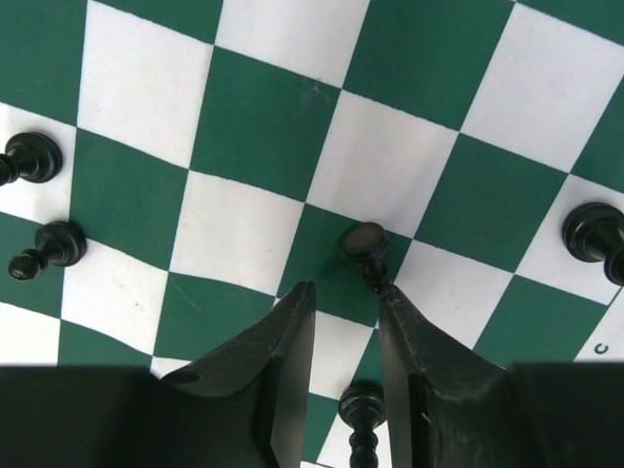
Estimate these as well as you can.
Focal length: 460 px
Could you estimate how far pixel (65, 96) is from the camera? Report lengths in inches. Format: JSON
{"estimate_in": 5.6}
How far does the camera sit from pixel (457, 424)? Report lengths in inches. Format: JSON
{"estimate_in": 1.9}
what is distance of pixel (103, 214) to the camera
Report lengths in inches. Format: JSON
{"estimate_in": 6.2}
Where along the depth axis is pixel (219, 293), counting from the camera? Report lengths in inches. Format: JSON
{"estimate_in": 6.4}
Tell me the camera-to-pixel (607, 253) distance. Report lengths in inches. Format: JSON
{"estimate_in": 4.8}
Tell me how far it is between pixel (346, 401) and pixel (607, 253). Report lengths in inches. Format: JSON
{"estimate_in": 4.1}
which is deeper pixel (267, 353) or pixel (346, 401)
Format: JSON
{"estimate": "pixel (346, 401)"}
